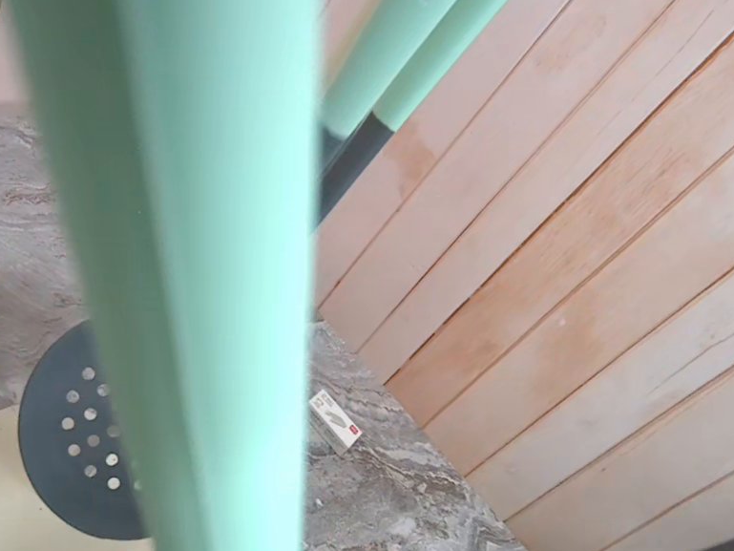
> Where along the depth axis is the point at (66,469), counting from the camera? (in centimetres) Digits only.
27.6
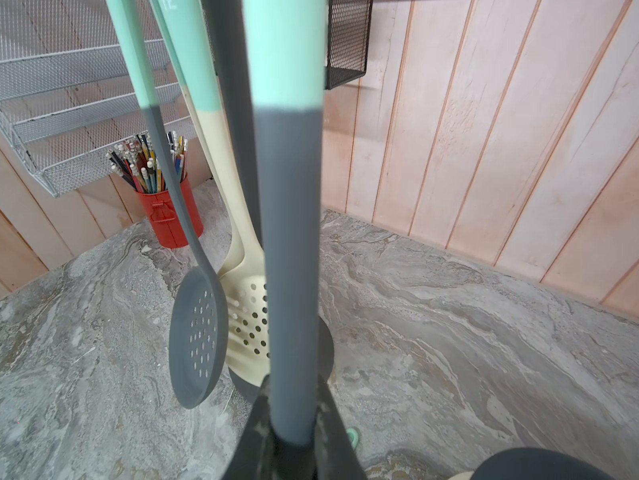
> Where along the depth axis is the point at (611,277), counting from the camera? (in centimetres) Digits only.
42.1
